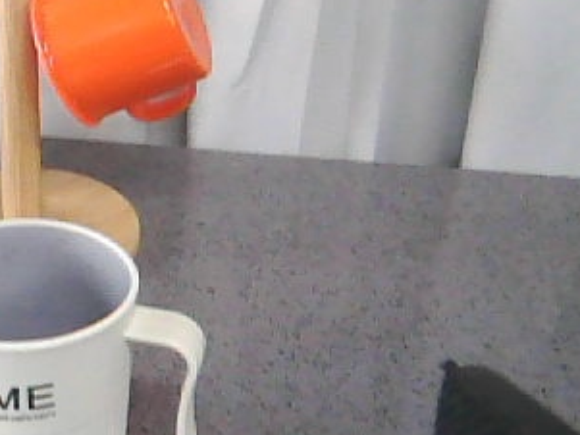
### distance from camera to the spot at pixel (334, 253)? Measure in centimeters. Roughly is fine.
Roughly 55 cm.

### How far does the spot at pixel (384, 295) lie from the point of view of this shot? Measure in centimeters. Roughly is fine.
Roughly 52 cm.

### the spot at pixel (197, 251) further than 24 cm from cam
Yep.

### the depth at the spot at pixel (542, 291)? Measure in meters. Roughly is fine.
Roughly 0.54 m.

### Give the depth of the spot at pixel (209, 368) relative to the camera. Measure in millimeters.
Roughly 450 mm.

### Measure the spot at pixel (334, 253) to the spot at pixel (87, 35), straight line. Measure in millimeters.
Roughly 193 mm.

